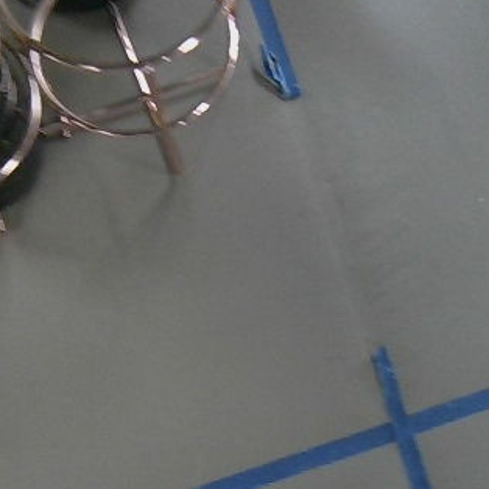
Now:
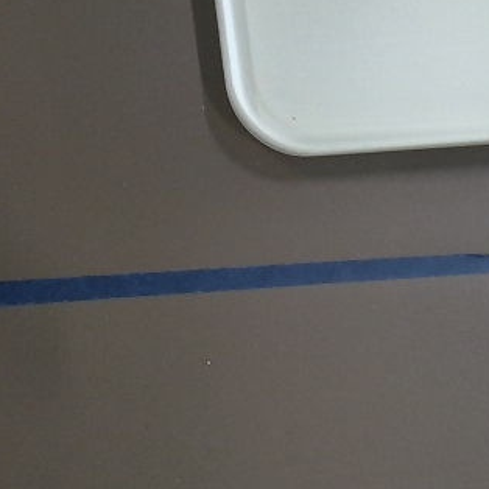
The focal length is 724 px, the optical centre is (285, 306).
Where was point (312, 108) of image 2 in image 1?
out of view
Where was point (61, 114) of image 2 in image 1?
out of view
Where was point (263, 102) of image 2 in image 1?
out of view
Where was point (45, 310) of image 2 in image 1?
out of view
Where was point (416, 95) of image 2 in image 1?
out of view
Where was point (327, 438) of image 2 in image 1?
out of view
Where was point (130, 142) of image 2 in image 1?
out of view
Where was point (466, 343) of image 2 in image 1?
out of view
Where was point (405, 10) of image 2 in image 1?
out of view
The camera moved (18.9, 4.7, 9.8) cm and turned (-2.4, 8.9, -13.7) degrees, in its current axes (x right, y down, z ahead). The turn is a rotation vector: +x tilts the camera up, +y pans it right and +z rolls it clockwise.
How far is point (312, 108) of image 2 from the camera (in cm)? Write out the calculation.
Same point in image 1: out of view, so can't triangulate
Estimated depth ≈ 32.1 cm
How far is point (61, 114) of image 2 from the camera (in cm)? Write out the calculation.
Same point in image 1: out of view, so can't triangulate
Estimated depth ≈ 29.4 cm
